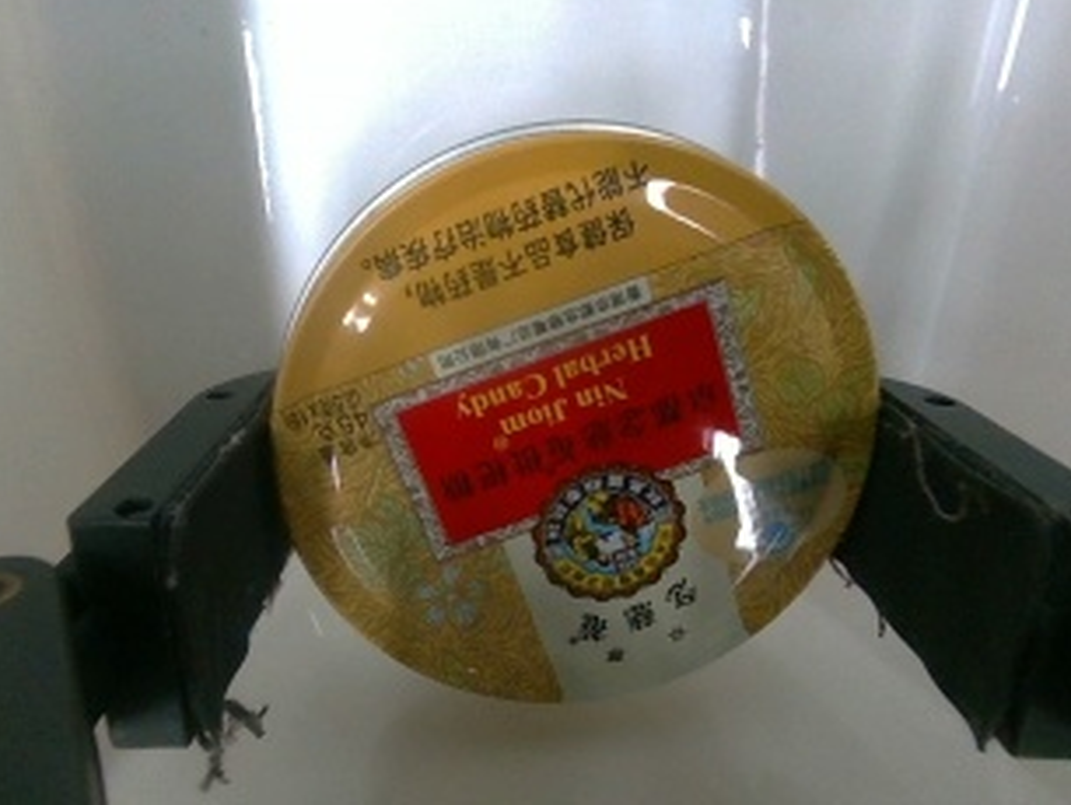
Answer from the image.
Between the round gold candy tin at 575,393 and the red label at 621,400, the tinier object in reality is the red label.
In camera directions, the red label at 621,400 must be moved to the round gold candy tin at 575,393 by 0.005 meters to the left, 0.001 meters up and 0.001 meters back.
